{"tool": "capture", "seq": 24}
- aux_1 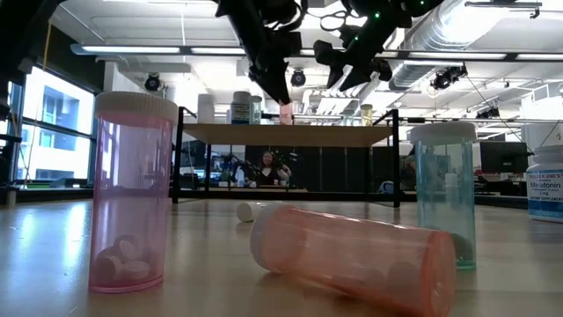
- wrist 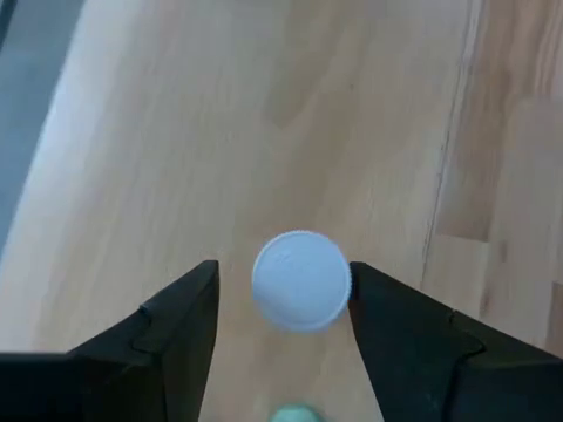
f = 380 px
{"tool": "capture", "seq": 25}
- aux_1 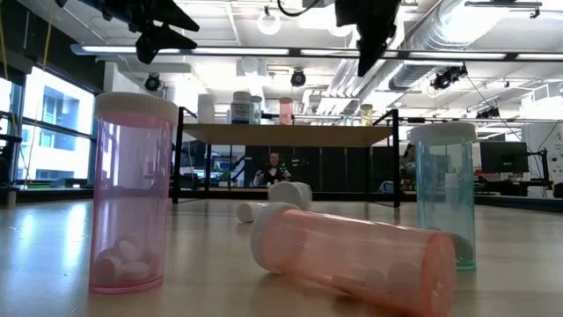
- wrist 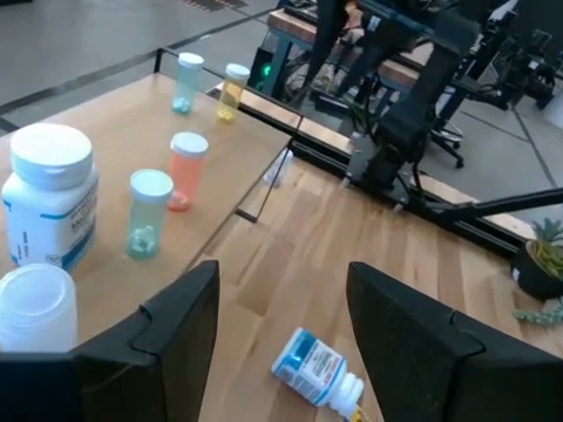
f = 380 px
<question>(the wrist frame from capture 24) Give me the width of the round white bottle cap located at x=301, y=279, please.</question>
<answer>Just about 0.026 metres.</answer>
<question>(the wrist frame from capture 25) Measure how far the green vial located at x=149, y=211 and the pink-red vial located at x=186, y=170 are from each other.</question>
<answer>Estimated: 0.061 metres.</answer>
